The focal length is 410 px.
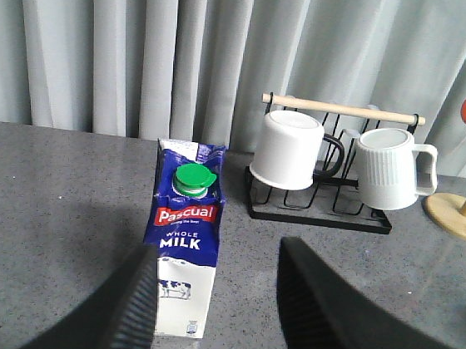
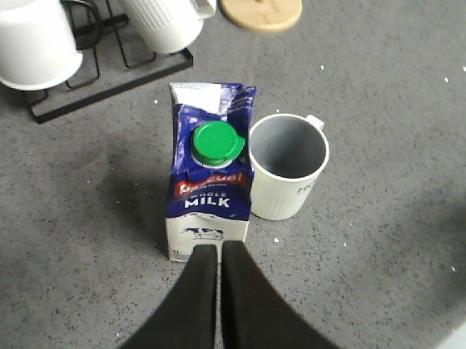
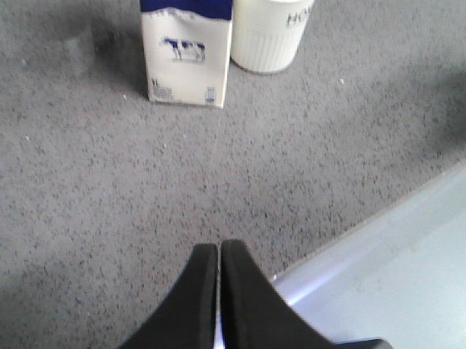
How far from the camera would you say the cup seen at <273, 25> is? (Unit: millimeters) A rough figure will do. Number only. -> 378
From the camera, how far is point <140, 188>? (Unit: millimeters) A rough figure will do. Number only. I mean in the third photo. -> 353
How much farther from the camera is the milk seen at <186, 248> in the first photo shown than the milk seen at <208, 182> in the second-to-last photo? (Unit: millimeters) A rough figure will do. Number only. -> 72
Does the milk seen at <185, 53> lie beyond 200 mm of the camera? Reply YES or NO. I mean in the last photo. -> YES.
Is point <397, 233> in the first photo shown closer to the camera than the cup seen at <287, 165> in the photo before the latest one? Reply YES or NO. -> NO.
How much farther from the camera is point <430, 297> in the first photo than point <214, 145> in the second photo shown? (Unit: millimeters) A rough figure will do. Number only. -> 268
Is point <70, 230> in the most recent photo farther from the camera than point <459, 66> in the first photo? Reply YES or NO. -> NO.
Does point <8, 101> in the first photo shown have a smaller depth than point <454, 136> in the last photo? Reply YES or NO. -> NO.
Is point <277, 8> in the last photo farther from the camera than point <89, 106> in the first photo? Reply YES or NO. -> NO.
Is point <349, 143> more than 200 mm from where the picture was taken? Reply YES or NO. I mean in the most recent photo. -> YES.
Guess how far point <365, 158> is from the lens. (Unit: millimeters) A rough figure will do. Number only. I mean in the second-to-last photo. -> 513
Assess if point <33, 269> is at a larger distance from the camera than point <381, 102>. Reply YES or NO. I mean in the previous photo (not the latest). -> NO.
